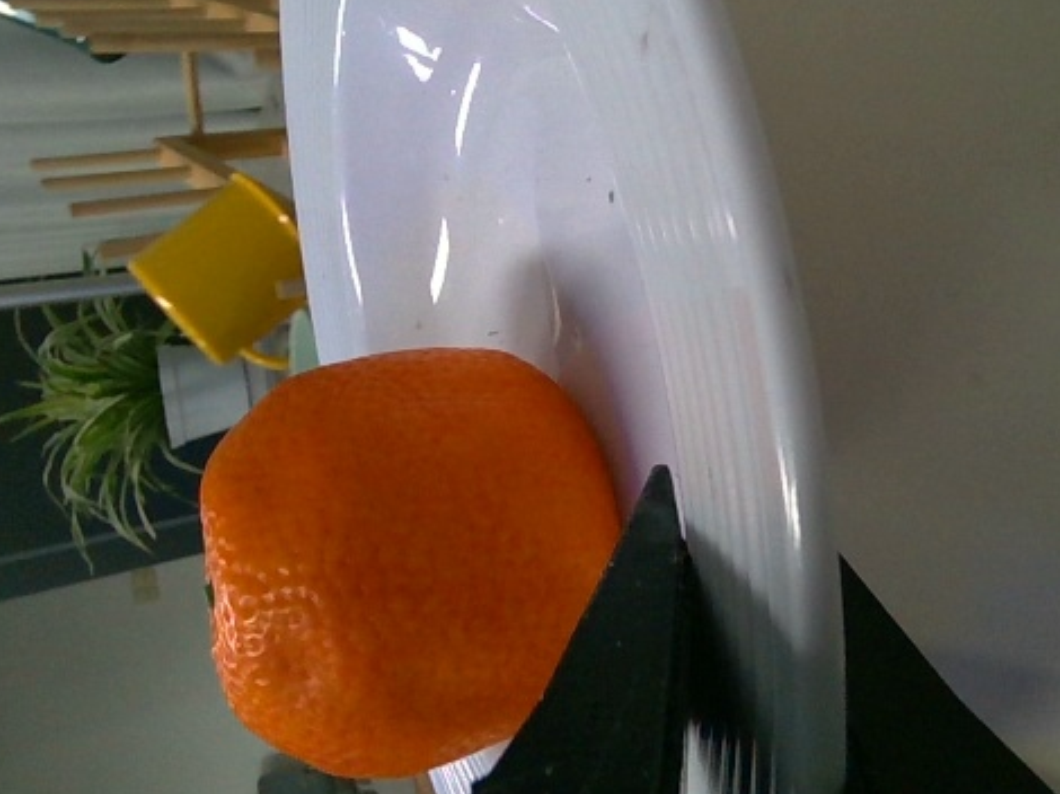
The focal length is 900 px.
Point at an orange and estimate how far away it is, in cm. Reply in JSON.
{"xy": [411, 515], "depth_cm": 12.8}
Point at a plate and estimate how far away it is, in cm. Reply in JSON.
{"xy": [531, 165], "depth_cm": 16.7}
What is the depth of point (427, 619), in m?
0.124
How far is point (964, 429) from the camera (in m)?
0.113
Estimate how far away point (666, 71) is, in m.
0.067
